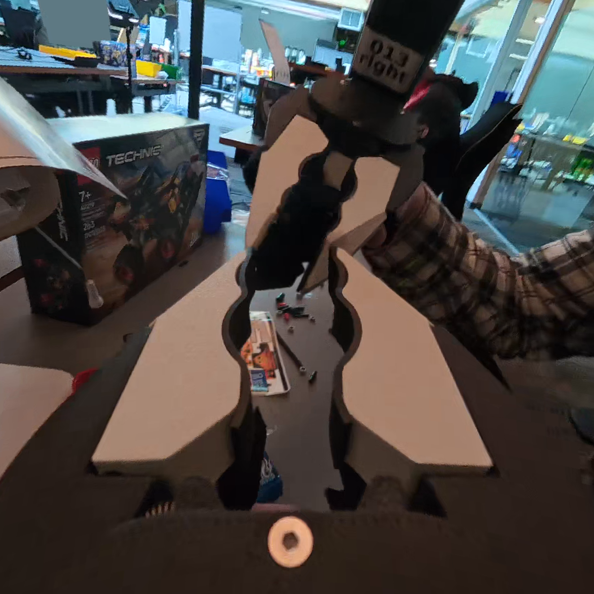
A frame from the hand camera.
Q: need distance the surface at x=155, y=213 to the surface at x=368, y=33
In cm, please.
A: It's about 32.5 cm.
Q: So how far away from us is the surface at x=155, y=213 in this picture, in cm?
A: Close to 44.2 cm.
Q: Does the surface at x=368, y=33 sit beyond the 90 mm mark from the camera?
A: yes
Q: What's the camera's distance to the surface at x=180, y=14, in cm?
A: Approximately 482.3 cm.
